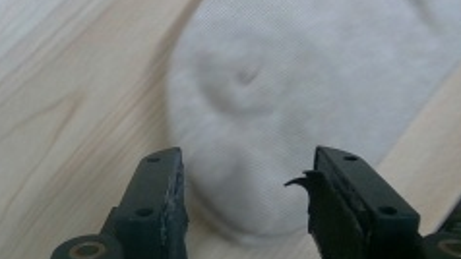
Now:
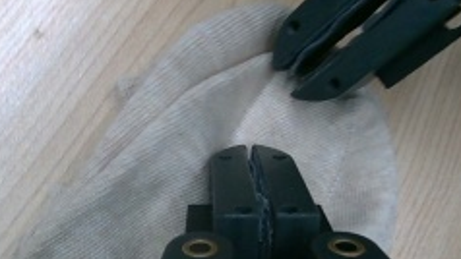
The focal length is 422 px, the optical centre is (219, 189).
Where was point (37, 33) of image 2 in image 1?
out of view
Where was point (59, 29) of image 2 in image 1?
out of view
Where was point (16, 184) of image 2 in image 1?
out of view
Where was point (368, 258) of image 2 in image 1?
on the gripper
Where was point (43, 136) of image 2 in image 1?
out of view
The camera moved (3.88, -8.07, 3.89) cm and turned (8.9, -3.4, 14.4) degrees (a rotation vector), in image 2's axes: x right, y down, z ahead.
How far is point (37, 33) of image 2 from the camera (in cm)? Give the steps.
Match in image 1: out of view, so can't triangulate
Depth ≈ 11.9 cm
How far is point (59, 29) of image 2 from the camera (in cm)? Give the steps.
Match in image 1: out of view, so can't triangulate
Depth ≈ 12.0 cm
